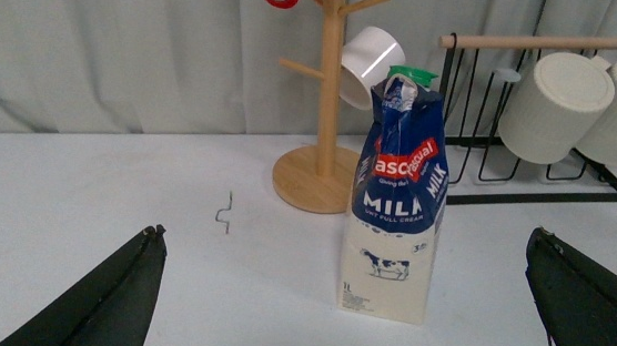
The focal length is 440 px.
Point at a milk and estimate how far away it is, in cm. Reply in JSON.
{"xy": [395, 196], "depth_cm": 29.9}
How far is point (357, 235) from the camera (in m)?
0.335
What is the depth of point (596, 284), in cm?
8.0
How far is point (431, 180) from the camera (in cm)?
32.0
